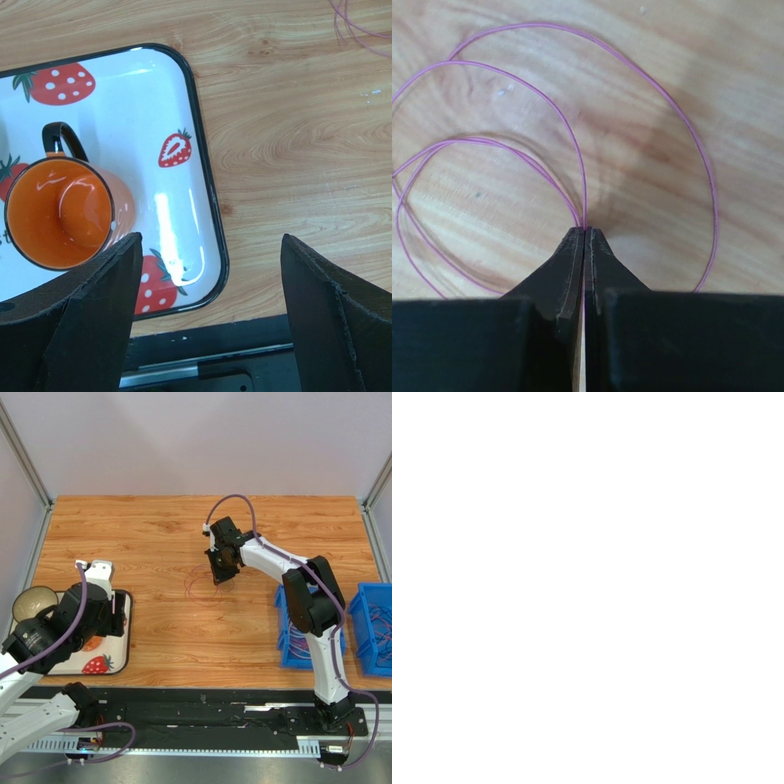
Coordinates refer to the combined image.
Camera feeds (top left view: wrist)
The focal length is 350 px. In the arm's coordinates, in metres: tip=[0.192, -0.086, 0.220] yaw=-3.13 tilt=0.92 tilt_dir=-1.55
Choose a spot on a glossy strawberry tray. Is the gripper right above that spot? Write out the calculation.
Glossy strawberry tray: pixel (193, 205)
Where the gripper would land: (213, 227)
Gap right in the image ≈ -0.020 m
Gap up in the image ≈ 0.022 m
Image right, in the arm's axes = (cos(yaw), sin(yaw)) = (cos(-3.13), sin(-3.13)) = (-1.000, -0.012)
Image up, in the arm's axes = (-sin(yaw), cos(yaw)) = (0.012, -1.000)
Move = gap right × image right + gap up × image up = -0.020 × (-1.000, -0.012) + 0.022 × (0.012, -1.000) = (0.020, -0.022) m
Target = tip + move = (0.192, -0.086) + (0.020, -0.022) = (0.212, -0.108) m
Length of the move = √(0.020² + (-0.022)²) = 0.030 m
Lined up (within 0.02 m)? 0.030 ≥ 0.02, so no
